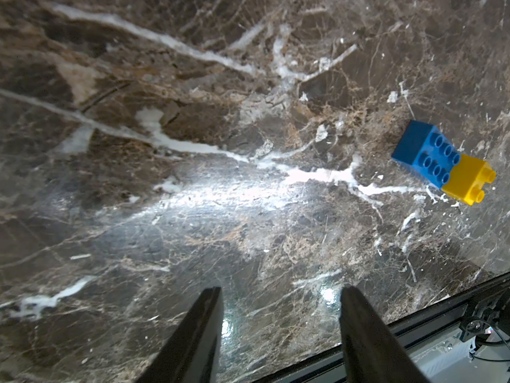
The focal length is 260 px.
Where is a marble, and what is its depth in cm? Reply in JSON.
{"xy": [195, 85], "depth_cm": 12.1}
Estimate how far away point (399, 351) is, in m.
0.065
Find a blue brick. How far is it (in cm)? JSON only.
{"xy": [423, 150], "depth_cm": 18.8}
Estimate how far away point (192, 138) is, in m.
0.128
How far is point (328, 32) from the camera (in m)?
0.145
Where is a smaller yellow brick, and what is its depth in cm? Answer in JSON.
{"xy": [468, 179], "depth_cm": 19.8}
